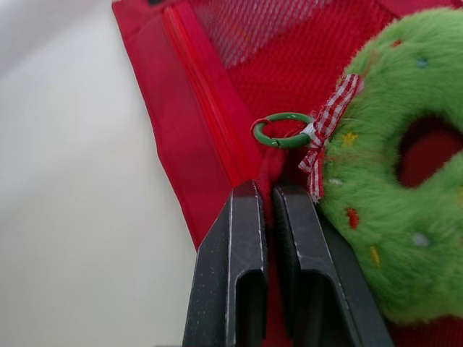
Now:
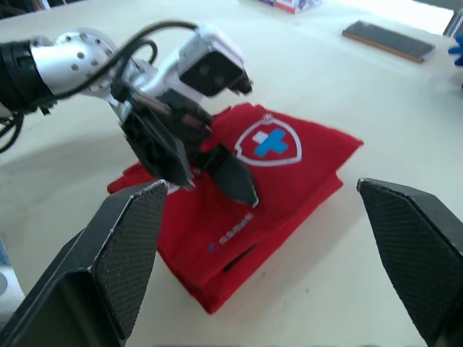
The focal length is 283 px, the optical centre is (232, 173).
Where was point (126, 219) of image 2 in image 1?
on the gripper
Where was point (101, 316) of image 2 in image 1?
on the gripper
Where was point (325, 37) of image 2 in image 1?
out of view
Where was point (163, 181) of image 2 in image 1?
on the gripper
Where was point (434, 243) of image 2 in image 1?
on the gripper
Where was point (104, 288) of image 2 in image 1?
on the gripper
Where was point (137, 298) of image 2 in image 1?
on the gripper
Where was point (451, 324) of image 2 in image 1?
on the gripper
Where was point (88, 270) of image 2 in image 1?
on the gripper
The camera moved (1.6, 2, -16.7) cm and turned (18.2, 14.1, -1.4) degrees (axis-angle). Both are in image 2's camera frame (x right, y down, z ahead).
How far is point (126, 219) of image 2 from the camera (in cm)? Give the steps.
Match in image 1: it moves with the camera, so can't triangulate
Depth ≈ 6.9 cm
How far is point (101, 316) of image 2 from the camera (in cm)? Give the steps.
Match in image 1: it moves with the camera, so can't triangulate
Depth ≈ 6.2 cm
